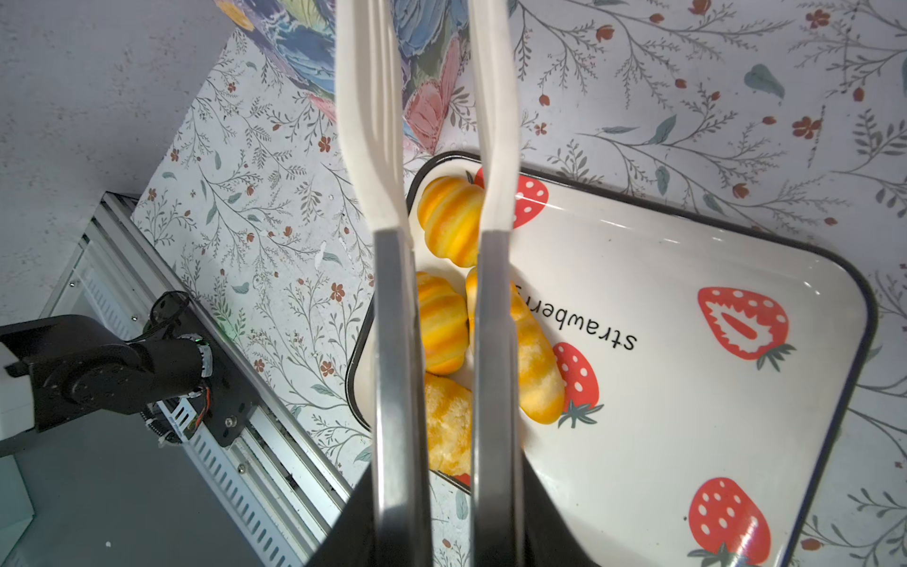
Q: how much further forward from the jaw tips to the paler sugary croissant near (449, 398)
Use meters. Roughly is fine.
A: 0.13 m
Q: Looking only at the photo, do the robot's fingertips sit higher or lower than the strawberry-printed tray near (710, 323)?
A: lower
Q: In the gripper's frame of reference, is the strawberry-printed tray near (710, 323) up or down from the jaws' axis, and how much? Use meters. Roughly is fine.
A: 0.05 m down
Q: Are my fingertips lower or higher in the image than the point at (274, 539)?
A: higher
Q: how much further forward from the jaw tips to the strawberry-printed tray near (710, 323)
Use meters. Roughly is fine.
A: 0.14 m
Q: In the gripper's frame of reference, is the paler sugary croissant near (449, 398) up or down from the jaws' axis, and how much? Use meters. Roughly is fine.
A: 0.11 m down
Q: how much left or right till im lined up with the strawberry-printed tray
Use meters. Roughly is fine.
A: 0.20 m right
